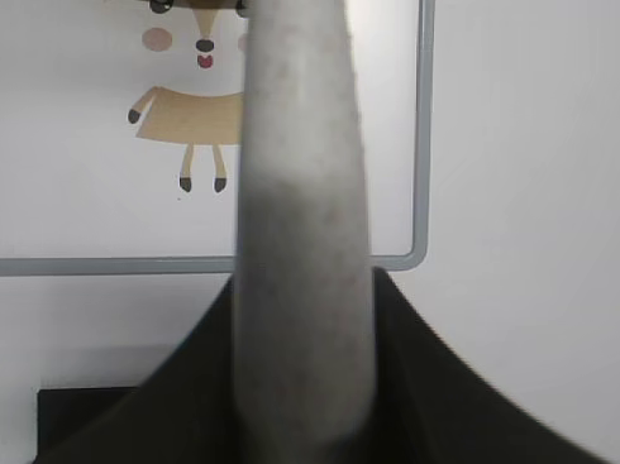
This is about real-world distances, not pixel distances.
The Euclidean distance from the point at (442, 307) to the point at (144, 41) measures 0.195 m.
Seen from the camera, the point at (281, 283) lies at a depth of 0.085 m.
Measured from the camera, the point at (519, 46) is 0.305 m away.
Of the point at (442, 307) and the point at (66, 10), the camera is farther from the point at (442, 307).
